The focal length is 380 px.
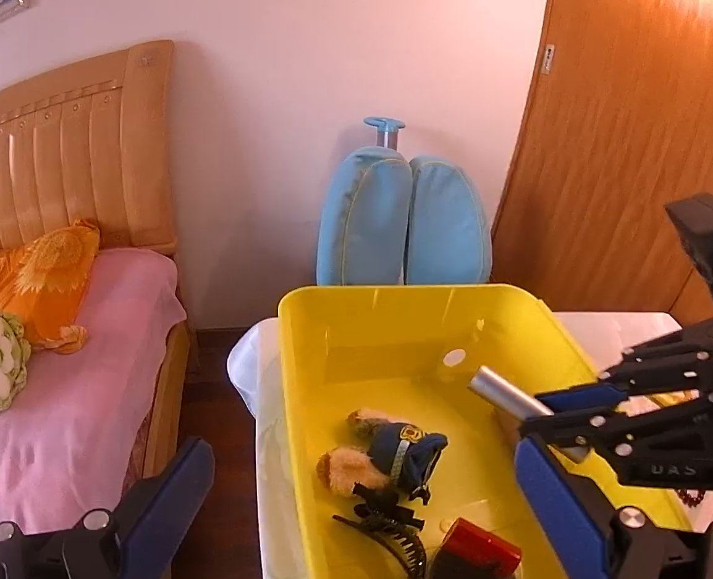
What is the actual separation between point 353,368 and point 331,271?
0.457 m

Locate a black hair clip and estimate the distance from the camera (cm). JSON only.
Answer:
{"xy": [398, 542], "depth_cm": 22.3}

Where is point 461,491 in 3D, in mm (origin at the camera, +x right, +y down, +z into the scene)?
(89, 168, 277)

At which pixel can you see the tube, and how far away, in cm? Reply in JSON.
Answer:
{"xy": [509, 397], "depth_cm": 19.2}

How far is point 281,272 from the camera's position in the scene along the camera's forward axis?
4.210ft

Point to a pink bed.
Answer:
(27, 425)

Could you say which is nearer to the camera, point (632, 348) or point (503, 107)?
point (632, 348)

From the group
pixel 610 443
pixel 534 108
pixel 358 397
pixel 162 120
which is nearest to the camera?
pixel 610 443

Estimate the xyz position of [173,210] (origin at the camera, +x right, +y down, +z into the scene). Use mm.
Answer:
(-560, -258, 1059)

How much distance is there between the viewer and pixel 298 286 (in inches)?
52.38

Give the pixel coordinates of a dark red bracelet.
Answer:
(694, 496)

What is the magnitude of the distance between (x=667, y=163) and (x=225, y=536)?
140.7 centimetres

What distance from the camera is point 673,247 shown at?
59.5 cm

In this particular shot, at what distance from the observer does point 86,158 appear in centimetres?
80.1

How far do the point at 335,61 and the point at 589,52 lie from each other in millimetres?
705

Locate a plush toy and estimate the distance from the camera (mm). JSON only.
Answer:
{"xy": [392, 450], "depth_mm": 256}

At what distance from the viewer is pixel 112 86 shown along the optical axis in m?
0.740

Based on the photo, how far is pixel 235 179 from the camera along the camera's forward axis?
3.457 ft

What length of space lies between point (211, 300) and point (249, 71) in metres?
0.783

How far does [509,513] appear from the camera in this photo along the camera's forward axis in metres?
0.260

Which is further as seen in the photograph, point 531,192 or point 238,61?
point 531,192

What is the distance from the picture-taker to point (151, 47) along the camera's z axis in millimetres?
734

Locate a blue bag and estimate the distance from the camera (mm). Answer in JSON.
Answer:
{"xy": [404, 221], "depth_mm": 851}
